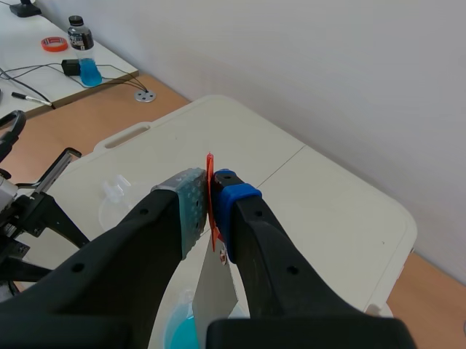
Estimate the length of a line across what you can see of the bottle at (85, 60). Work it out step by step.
Real size ≈ 22.5 cm
Edge pixels: (75, 15), (91, 86)
Size in pixels = √((91 − 75)² + (86 − 15)²) = 73 px
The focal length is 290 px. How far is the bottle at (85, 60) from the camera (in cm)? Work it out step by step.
Depth = focal length × real size / size in pixels = 290 × 22.5 / 73 = 89.4 cm
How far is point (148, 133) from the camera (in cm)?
59.1
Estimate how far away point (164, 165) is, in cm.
54.1
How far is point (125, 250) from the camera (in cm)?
7.2
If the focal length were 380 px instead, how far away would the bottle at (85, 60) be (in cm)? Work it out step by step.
Depth = focal length × real size / size in pixels = 380 × 22.5 / 73 = 117.1 cm
